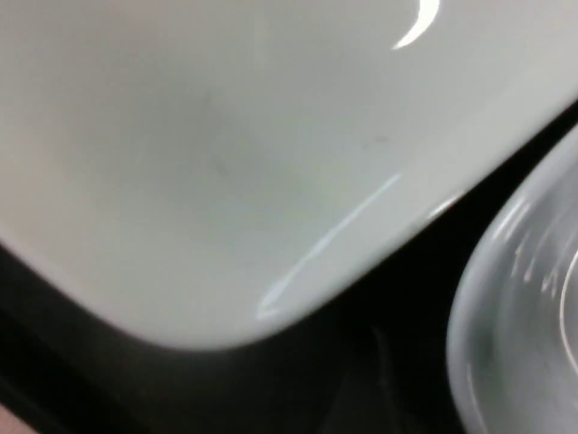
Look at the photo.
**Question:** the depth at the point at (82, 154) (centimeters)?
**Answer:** Approx. 12.0 cm

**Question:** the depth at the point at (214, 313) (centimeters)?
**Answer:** Approx. 11.9 cm

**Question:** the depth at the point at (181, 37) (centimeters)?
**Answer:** Approx. 11.4 cm

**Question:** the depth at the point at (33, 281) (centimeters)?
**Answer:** Approx. 13.5 cm

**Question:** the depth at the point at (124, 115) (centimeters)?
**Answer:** Approx. 11.9 cm

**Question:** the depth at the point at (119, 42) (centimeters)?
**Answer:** Approx. 11.6 cm

